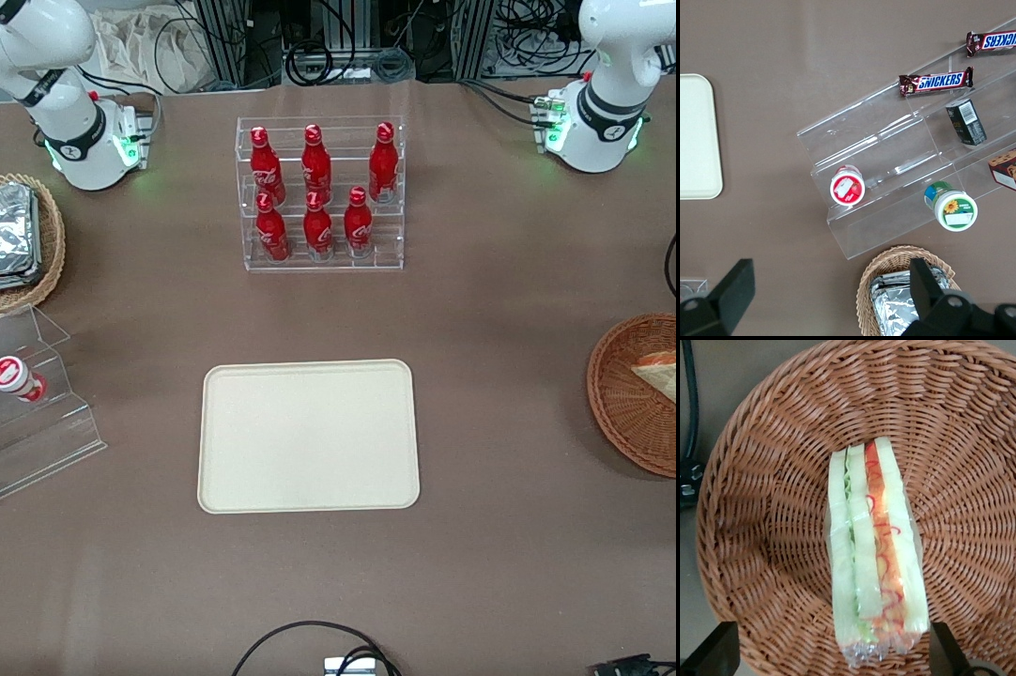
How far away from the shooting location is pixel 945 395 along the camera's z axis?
0.837 ft

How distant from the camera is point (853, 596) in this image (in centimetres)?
17.0

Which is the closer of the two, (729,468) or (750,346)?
(729,468)

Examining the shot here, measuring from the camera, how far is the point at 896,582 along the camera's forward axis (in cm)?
17.2

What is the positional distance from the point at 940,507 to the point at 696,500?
0.196 meters

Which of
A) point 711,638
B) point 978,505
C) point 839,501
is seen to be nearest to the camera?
point 711,638

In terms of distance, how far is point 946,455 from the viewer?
263 millimetres

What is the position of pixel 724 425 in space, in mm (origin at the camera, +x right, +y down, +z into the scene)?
(-105, -70, 283)

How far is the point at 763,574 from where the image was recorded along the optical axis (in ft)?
0.880

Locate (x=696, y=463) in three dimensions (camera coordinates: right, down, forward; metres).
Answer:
(-0.120, -0.035, 0.264)

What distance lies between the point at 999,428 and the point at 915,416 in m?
0.065

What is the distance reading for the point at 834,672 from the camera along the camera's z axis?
10.18 inches

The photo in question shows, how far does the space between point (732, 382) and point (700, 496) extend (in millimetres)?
108

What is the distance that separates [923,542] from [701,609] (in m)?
0.207

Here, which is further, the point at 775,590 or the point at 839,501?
the point at 775,590

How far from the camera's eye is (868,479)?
0.728ft

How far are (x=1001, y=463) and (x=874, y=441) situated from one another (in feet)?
0.358

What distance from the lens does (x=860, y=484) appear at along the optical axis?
22.1 cm

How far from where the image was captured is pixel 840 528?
203 mm

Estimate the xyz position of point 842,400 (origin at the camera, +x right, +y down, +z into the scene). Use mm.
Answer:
(-4, -84, 259)

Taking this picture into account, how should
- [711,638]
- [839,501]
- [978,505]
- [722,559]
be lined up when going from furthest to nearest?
1. [978,505]
2. [722,559]
3. [839,501]
4. [711,638]

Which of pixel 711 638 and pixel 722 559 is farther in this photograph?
pixel 722 559

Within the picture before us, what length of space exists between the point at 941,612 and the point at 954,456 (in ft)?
0.436
